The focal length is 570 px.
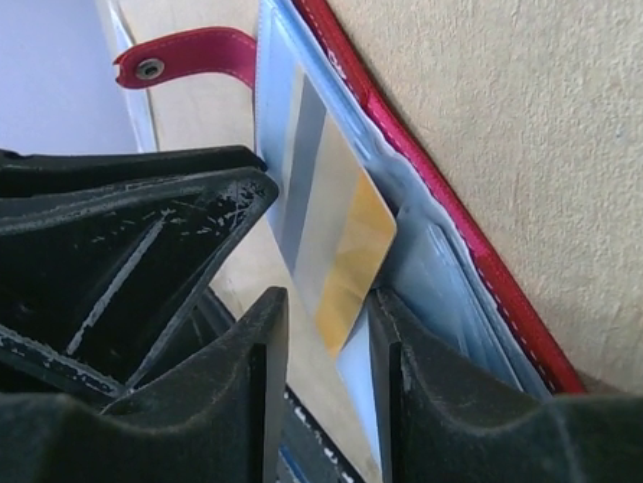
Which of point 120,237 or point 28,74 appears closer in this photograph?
point 120,237

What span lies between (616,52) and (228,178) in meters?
0.124

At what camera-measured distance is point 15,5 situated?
61.4 centimetres

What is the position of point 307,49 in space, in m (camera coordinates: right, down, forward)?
(-0.003, -0.046, 0.135)

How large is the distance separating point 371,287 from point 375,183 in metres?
0.032

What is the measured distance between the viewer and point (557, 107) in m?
0.083

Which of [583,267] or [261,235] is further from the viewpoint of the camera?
[261,235]

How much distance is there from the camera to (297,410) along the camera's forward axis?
0.309 meters

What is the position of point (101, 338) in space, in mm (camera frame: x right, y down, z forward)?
(-67, 29, 174)

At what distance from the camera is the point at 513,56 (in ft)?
0.287

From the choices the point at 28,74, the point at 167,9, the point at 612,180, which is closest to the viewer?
the point at 612,180

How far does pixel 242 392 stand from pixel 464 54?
6.7 cm

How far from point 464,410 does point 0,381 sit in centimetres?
14.5

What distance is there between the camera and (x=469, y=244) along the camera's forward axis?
110 mm

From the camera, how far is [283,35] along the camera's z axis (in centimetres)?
14.3

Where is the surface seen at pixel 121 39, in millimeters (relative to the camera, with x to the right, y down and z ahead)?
(-167, -168, 472)

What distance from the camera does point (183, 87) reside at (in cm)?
32.7

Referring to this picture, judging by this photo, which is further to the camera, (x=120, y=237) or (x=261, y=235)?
(x=261, y=235)

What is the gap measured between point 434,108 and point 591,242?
0.042 meters

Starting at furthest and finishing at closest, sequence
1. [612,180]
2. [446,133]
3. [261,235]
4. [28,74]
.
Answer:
1. [28,74]
2. [261,235]
3. [446,133]
4. [612,180]

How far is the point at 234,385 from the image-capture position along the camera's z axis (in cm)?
8.3

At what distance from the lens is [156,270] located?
0.576 ft
